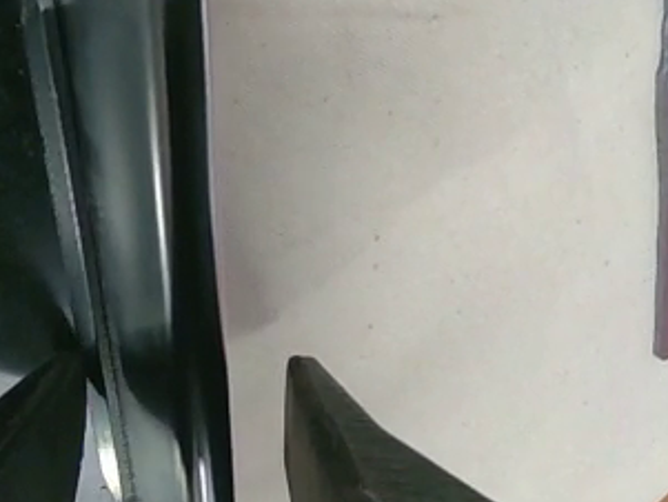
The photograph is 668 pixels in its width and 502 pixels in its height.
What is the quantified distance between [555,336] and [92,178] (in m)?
0.13

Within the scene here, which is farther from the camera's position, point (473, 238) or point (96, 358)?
point (473, 238)

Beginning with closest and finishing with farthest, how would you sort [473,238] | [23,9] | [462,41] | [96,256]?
1. [23,9]
2. [96,256]
3. [462,41]
4. [473,238]

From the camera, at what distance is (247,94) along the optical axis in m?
0.14

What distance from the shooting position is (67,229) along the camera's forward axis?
12.9 cm

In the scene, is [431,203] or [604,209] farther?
[604,209]

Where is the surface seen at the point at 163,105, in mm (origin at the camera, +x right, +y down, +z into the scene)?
(-23, -20, 117)

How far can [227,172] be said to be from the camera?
5.57 inches

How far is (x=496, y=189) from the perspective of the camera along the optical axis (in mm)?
176

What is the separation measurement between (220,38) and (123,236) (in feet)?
0.11

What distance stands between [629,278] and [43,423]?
152 mm

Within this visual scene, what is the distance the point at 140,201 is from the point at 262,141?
0.03 metres

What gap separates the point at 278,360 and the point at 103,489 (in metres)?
0.04

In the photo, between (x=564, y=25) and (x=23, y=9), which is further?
(x=564, y=25)

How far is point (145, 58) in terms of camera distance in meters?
0.11

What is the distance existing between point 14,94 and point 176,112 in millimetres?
22

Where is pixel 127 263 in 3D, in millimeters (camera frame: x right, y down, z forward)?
(-32, 2, 131)

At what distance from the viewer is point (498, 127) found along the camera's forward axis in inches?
6.62

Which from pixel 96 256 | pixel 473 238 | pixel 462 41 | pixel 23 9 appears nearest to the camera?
pixel 23 9

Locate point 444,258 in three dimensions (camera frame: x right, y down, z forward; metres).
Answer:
(0.022, 0.002, 0.179)

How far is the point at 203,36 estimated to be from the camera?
0.387ft

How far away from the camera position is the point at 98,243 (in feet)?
0.43

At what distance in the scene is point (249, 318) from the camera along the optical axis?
16.0 centimetres
